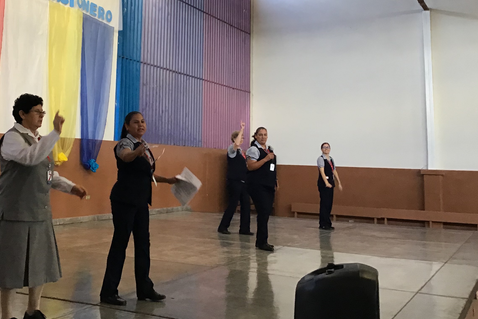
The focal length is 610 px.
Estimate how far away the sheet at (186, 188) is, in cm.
513.0
